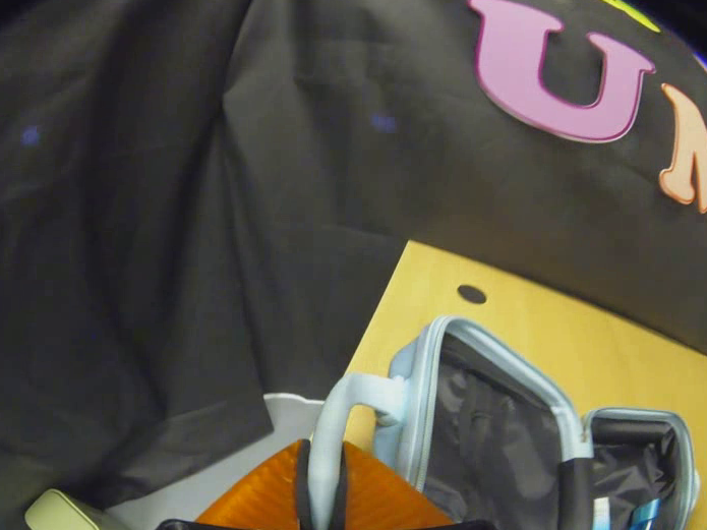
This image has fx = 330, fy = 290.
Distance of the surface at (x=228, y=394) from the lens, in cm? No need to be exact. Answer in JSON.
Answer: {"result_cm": 80}
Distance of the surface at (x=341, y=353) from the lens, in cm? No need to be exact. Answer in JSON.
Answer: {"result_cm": 90}
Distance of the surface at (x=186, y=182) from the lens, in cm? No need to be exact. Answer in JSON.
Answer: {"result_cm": 51}
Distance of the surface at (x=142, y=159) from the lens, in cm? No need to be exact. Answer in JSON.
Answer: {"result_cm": 41}
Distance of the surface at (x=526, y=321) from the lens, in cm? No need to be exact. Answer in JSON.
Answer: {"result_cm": 50}
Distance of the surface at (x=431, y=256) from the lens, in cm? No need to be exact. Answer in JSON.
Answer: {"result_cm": 64}
